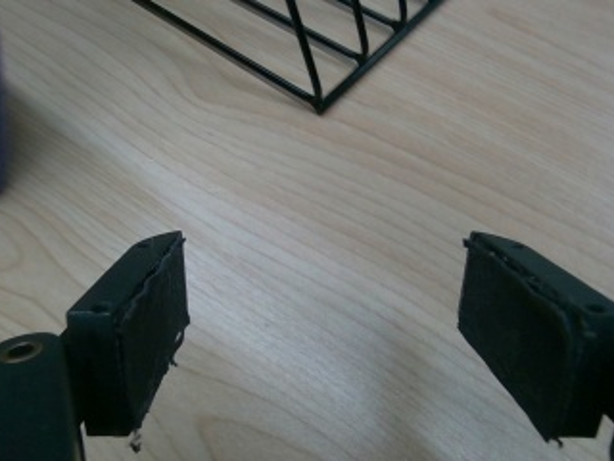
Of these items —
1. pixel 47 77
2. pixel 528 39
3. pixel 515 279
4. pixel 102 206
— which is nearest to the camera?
pixel 515 279

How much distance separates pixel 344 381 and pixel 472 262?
0.057 m

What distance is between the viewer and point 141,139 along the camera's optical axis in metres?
0.163

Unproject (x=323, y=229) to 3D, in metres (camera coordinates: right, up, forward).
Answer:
(0.006, 0.000, 0.147)

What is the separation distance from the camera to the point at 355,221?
15.0cm

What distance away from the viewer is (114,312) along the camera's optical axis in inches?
2.42

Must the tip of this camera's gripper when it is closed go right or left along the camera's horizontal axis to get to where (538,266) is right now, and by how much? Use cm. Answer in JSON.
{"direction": "right", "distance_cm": 3.9}

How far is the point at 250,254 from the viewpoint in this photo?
0.464 ft

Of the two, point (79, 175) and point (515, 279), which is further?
point (79, 175)

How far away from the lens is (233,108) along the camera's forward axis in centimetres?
17.2

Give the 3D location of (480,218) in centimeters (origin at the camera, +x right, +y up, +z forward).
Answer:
(6.2, 0.4, 15.3)

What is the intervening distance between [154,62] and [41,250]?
97mm

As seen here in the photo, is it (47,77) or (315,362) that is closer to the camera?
(315,362)

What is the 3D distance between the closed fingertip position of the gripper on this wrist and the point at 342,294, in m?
0.029

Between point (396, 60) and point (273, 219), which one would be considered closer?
point (273, 219)

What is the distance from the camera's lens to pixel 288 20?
19.8 cm

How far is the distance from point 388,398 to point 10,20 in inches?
9.27

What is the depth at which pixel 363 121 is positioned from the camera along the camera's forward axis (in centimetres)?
17.2

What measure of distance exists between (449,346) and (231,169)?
0.097 m

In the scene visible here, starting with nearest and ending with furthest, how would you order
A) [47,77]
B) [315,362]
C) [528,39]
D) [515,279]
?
[515,279] < [315,362] < [47,77] < [528,39]

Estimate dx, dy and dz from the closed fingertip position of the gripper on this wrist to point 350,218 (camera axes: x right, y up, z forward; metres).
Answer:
(0.011, 0.011, 0.038)

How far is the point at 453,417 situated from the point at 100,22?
0.728 feet

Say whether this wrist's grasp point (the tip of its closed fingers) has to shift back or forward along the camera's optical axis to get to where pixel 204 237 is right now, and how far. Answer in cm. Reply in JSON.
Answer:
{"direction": "forward", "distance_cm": 3.1}

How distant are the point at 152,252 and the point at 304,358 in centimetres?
6.4

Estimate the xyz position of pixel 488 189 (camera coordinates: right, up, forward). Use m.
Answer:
(0.068, 0.015, 0.159)

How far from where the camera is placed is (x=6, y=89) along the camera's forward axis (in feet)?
0.567

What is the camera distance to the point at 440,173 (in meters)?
0.161
